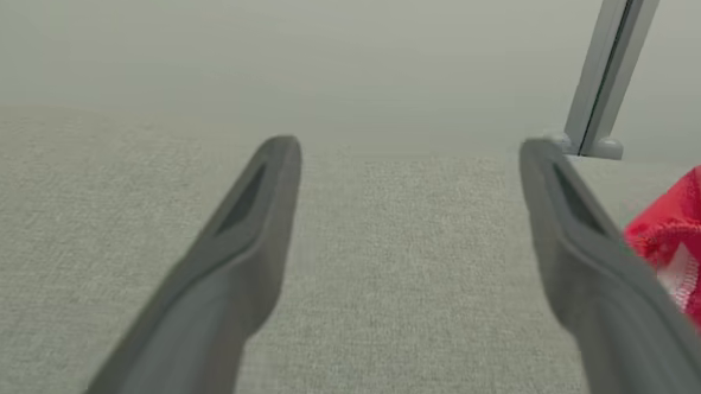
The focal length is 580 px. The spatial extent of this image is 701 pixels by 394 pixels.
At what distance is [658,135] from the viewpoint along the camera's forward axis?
72.5cm

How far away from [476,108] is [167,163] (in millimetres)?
440

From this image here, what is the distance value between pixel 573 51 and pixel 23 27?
0.668m

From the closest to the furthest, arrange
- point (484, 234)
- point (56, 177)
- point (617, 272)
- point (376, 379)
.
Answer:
1. point (617, 272)
2. point (376, 379)
3. point (484, 234)
4. point (56, 177)

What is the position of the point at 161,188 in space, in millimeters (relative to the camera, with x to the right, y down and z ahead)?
(-111, -7, 366)

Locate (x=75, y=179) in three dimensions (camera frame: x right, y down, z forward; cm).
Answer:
(-16.3, -1.2, 37.1)

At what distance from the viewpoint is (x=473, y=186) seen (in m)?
0.386

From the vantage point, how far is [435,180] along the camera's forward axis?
389 mm

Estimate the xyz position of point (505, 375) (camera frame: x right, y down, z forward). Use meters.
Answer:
(0.068, 0.077, 0.257)

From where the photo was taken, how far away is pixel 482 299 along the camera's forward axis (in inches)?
11.55

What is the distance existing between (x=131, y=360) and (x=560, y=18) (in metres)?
0.678

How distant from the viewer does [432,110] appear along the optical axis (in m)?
0.730

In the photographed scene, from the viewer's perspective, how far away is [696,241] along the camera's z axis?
26.5cm

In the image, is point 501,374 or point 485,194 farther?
point 485,194

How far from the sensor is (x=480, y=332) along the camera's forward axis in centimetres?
27.5

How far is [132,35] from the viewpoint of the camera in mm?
714

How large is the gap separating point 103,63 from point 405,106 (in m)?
0.375

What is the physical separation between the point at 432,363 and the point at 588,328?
7.65 inches

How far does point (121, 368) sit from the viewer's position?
0.069 meters

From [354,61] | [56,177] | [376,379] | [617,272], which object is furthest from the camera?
[354,61]

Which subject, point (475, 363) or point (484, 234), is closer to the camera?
point (475, 363)

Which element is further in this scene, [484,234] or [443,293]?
[484,234]

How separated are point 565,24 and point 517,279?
1.497 ft
